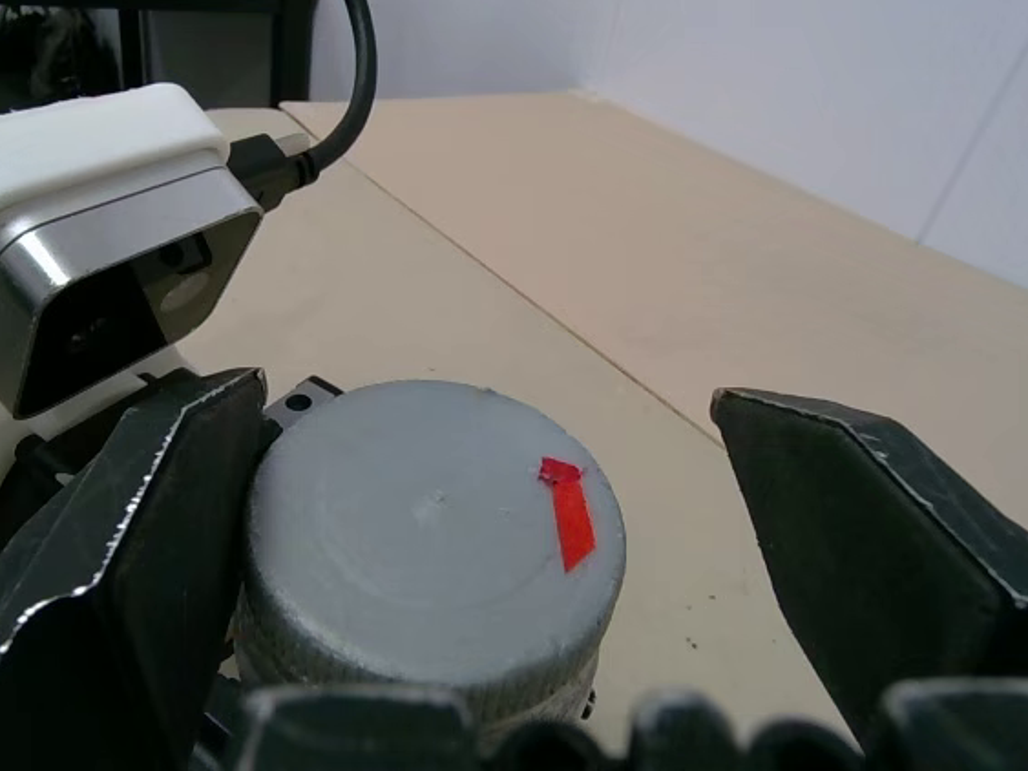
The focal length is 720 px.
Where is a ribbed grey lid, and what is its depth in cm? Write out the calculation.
Position in the image: (404, 561)
Edge pixels: (246, 511), (620, 580)
Size in pixels = √((620 - 246)² + (580 - 511)²) = 380 px
Physical size ≈ 4.1 cm
Distance from the camera = focal length · physical size / size in pixels = 720 · 4.1 / 380 = 7.8 cm
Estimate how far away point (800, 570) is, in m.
0.081
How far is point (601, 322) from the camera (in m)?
0.406
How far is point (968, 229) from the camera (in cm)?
58.8
